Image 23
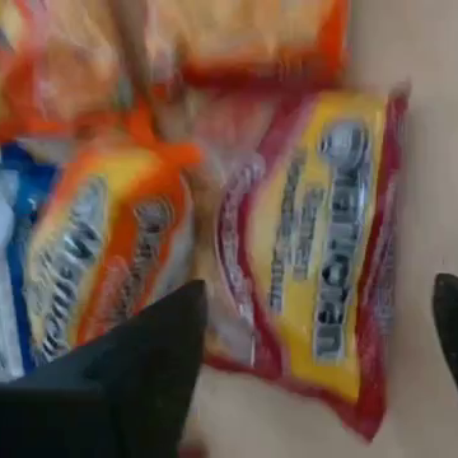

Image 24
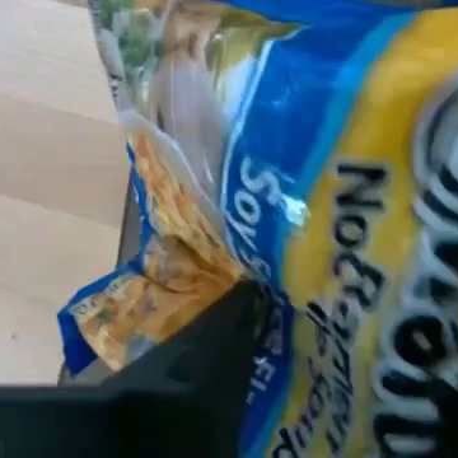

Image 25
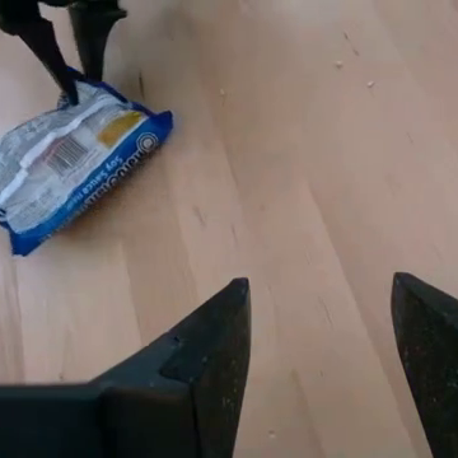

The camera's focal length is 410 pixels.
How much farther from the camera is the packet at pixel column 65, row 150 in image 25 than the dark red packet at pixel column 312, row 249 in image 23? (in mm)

149mm.

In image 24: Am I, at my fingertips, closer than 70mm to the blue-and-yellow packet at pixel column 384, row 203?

Yes.

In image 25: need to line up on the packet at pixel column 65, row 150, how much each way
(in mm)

Left 171mm, up 4mm.

